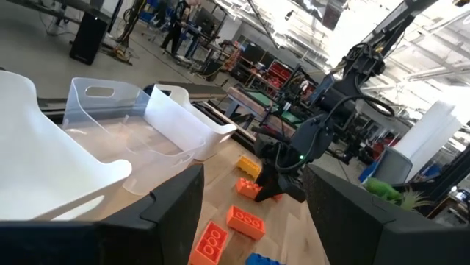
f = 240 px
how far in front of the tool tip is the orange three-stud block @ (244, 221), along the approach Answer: 21.7 cm
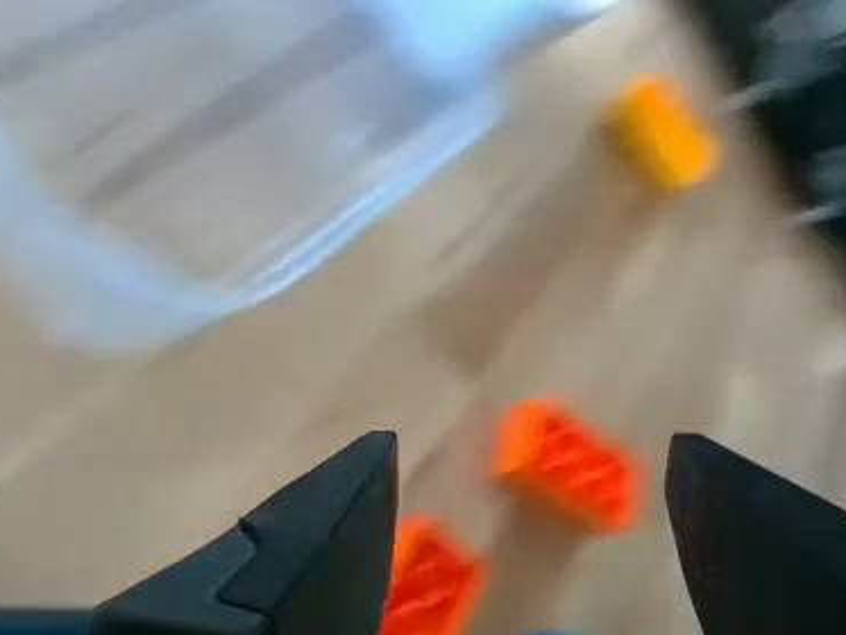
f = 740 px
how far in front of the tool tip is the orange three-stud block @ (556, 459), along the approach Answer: 16.2 cm
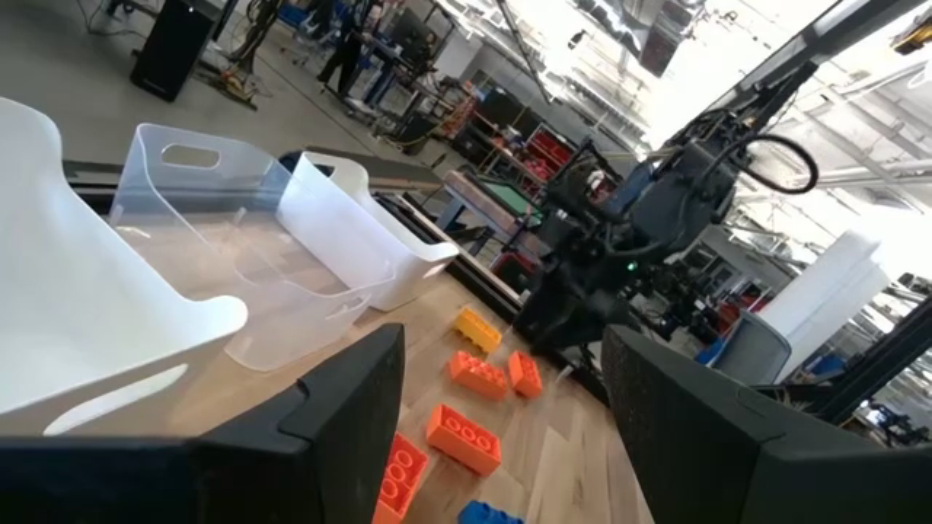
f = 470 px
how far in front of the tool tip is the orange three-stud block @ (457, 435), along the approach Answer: 21.5 cm
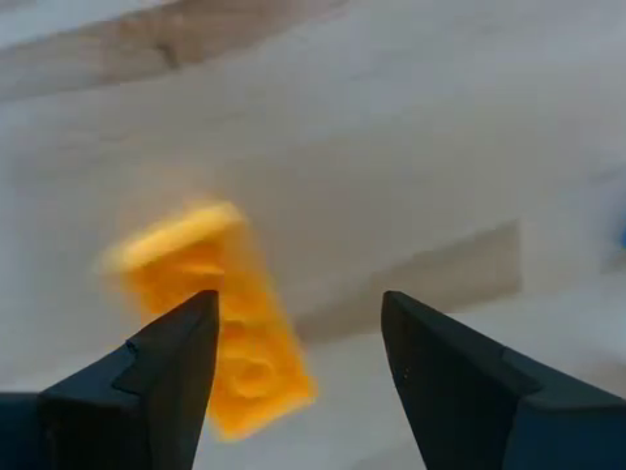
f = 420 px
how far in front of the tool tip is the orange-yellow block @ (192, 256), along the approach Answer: 0.7 cm
